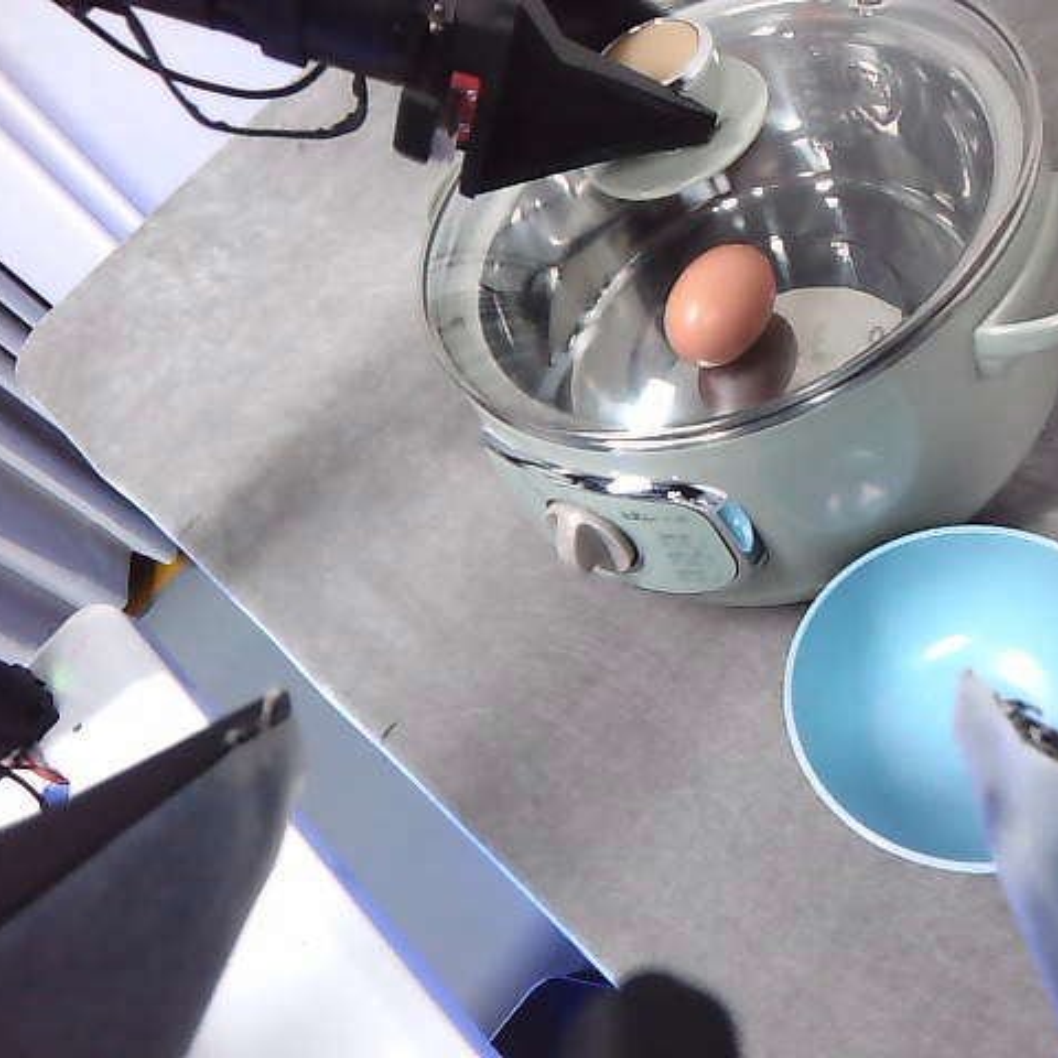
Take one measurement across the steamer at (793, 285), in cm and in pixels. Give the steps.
Actual span ≈ 22.0 cm
Edges: (520, 489), (1040, 102)
Span in the image = √((1040 − 520)² + (489 − 102)²) = 648 px
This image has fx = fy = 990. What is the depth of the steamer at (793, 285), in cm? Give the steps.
Distance from the camera = focal length × actual span / span in the image = 990 × 22.0 / 648 = 33.6 cm
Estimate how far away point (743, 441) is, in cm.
31.4
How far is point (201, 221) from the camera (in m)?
0.779
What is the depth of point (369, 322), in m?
0.636
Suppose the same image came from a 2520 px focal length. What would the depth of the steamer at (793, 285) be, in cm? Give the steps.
Distance from the camera = focal length × actual span / span in the image = 2520 × 22.0 / 648 = 85.6 cm
